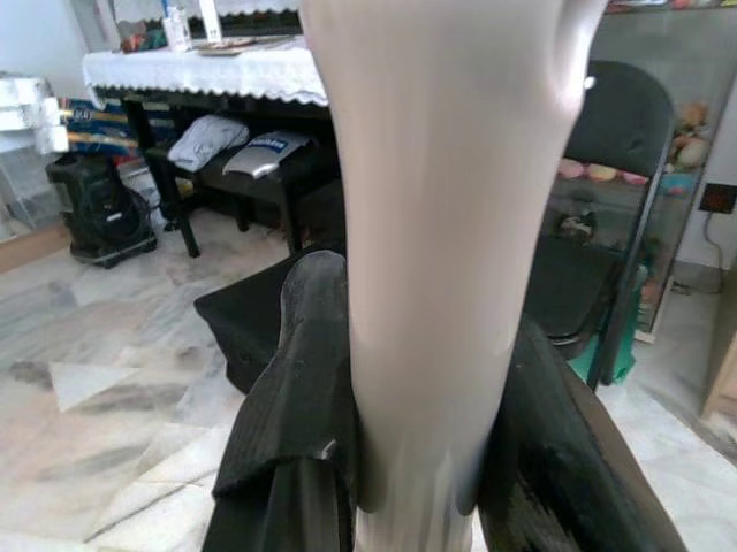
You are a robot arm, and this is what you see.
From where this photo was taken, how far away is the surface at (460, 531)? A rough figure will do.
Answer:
about 0.09 m
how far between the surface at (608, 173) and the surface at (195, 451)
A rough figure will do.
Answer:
about 1.19 m
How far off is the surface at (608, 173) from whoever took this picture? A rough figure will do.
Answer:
about 1.16 m
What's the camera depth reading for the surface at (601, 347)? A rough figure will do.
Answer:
about 0.83 m
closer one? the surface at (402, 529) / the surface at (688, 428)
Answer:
the surface at (402, 529)
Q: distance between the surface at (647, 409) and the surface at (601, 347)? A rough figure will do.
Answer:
about 0.37 m
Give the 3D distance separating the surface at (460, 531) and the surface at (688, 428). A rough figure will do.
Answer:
about 1.18 m
